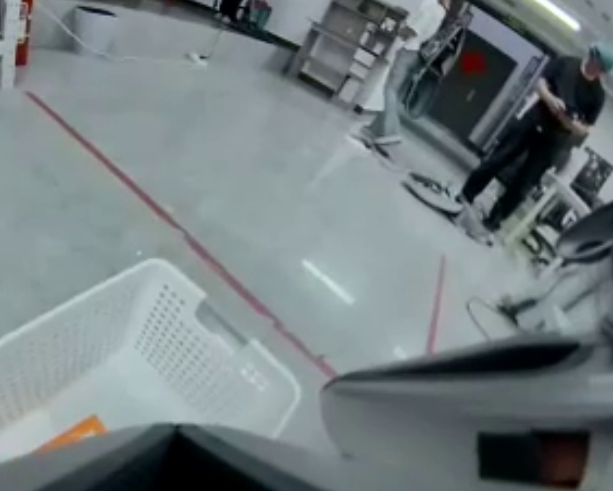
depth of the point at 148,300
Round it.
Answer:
41 centimeters
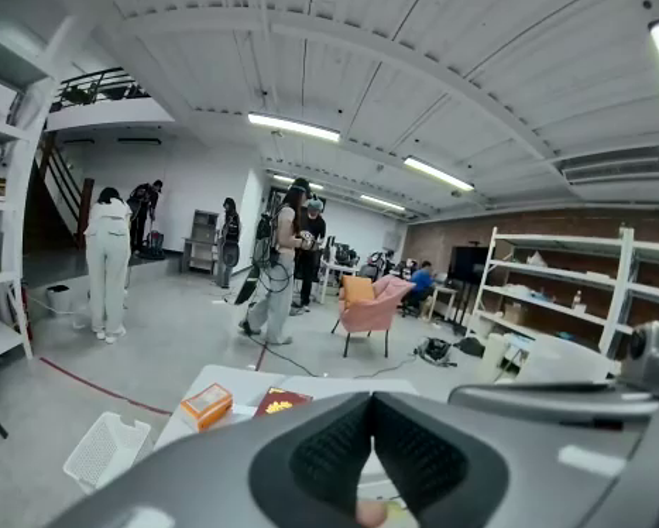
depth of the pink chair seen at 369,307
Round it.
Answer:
199 centimeters
